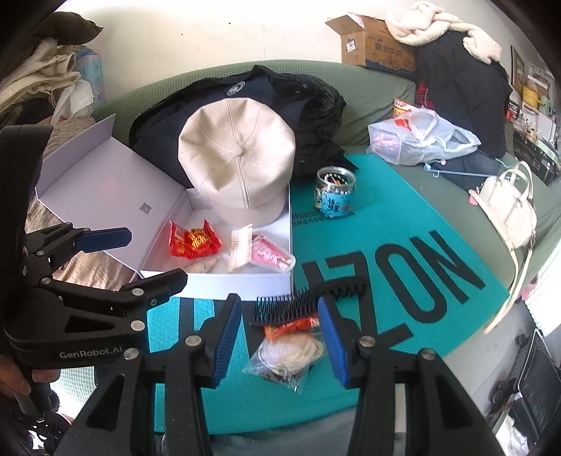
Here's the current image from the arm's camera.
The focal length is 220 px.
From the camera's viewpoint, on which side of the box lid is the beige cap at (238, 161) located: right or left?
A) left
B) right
B
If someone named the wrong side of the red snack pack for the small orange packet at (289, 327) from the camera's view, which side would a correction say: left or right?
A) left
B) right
B
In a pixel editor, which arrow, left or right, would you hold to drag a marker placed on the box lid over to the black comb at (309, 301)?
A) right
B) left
A
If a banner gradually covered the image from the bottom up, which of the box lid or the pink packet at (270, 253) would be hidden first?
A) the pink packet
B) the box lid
A
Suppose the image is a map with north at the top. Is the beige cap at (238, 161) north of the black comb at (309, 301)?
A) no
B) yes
B
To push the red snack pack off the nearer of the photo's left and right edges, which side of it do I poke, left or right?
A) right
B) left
A
